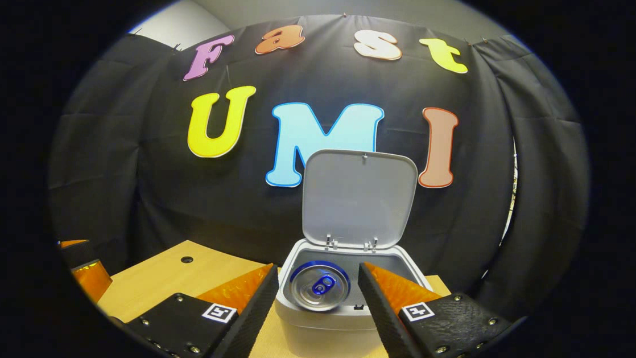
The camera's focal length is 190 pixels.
### How far back from the lens is the spot at column 465, row 185, in centimeters?
~49.1 cm.

### Depth estimate for the lid located at column 357, row 200, please. Measure in centimeters.
~29.5 cm.

### I want to know how far the spot at column 425, row 125 is from the camera. Measure in centimeters.
~47.7 cm.

### depth of the spot at column 377, row 288
Measure in centimeters.
~9.4 cm.

### What's the depth to the spot at column 202, row 212, in centimeters?
~60.9 cm.

### Range to the spot at column 177, row 251, in centimeters?
~51.5 cm.

### Is the spot at column 223, row 190 less than 24 cm from the camera? (yes/no)
No.

### How far off is the spot at column 342, row 228 from whoever took this picture, in centimeters?
~31.1 cm.

